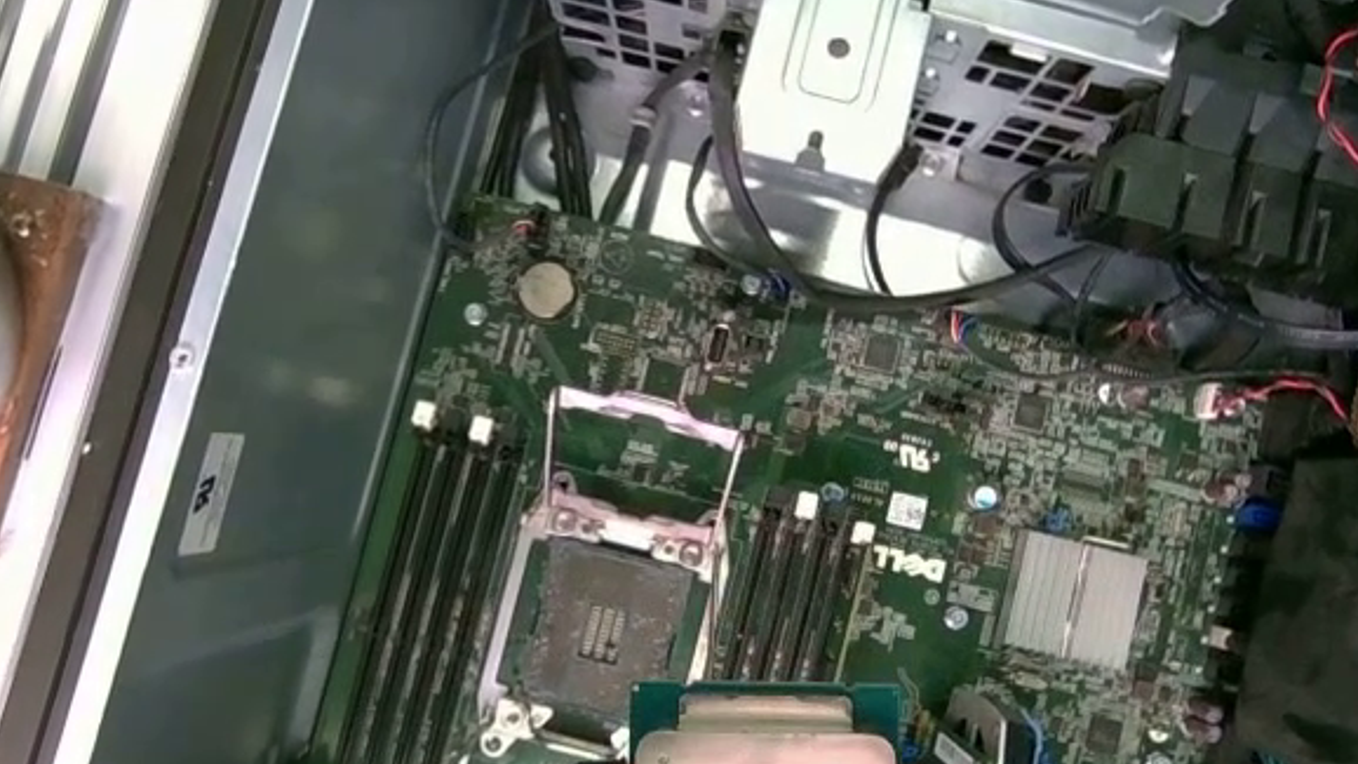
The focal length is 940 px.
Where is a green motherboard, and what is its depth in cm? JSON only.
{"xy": [940, 525], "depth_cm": 33.5}
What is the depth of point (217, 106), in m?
0.189
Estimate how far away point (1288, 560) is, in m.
0.300
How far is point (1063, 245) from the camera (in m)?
0.358
